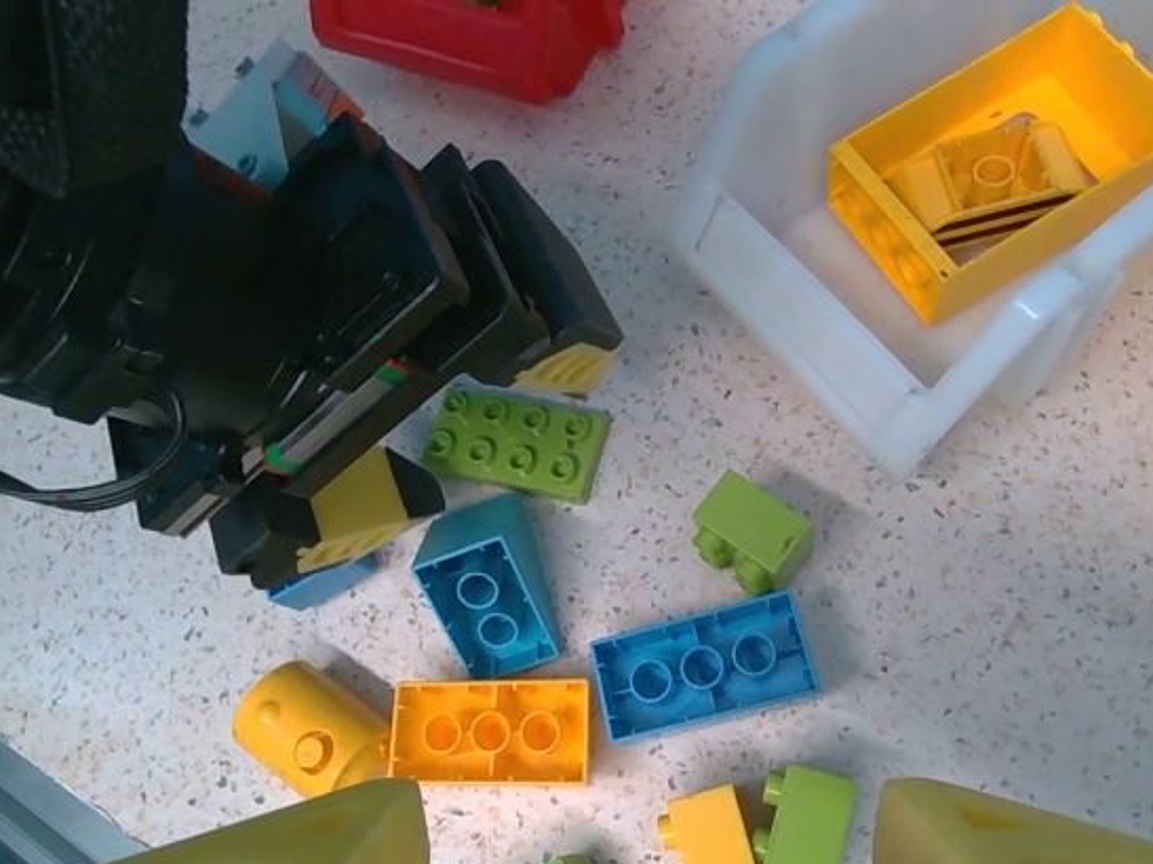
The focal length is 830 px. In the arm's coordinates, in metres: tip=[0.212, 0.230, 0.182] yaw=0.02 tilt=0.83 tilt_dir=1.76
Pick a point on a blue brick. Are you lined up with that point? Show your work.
Blue brick: pixel (673, 675)
Going straight down, the gripper lands at: (745, 817)
Gap right in the image ≈ -0.021 m
Gap up in the image ≈ 0.041 m
Image right, in the arm's axes = (cos(yaw), sin(yaw)) = (cos(0.02), sin(0.02)) = (1.000, 0.020)
Image up, in the arm's axes = (-sin(yaw), cos(yaw)) = (-0.020, 1.000)
Move = gap right * image right + gap up * image up = -0.021 * (1.000, 0.020) + 0.041 * (-0.020, 1.000) = (-0.022, 0.041) m
Target = tip + move = (0.212, 0.230) + (-0.022, 0.041) = (0.190, 0.271) m
Distance to move = sqrt((-0.022)^2 + 0.041^2) = 0.047 m
Lined up (within 0.02 m)? 0.047 >= 0.02, so no
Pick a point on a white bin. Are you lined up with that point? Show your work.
White bin: pixel (757, 232)
Going straight down, the gripper lands at: (745, 817)
Gap right in the image ≈ 0.015 m
Gap up in the image ≈ 0.176 m
Image right, in the arm's axes = (cos(yaw), sin(yaw)) = (cos(0.02), sin(0.02)) = (1.000, 0.020)
Image up, in the arm's axes = (-sin(yaw), cos(yaw)) = (-0.020, 1.000)
Move = gap right * image right + gap up * image up = 0.015 * (1.000, 0.020) + 0.176 * (-0.020, 1.000) = (0.011, 0.176) m
Target = tip + move = (0.212, 0.230) + (0.011, 0.176) = (0.223, 0.406) m
Distance to move = sqrt(0.011^2 + 0.176^2) = 0.176 m
Lined up (within 0.02 m)? 0.176 >= 0.02, so no
